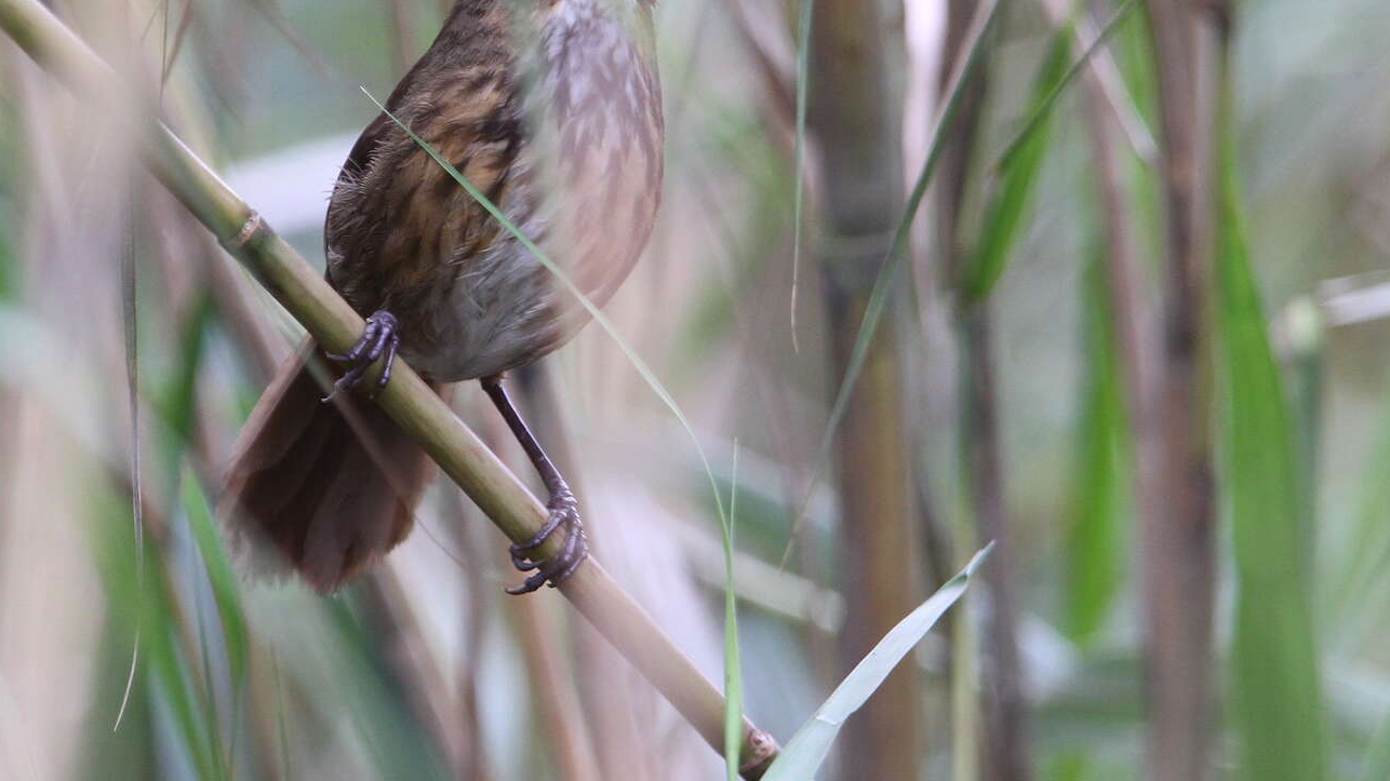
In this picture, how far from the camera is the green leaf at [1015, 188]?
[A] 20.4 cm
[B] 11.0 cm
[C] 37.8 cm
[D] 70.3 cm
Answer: D
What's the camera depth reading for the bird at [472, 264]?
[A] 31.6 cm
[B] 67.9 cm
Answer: B
